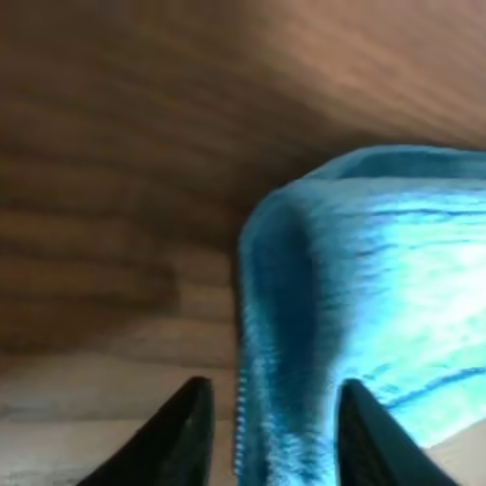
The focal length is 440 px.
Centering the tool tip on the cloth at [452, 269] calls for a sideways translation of 67mm right.
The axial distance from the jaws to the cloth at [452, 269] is 68mm.
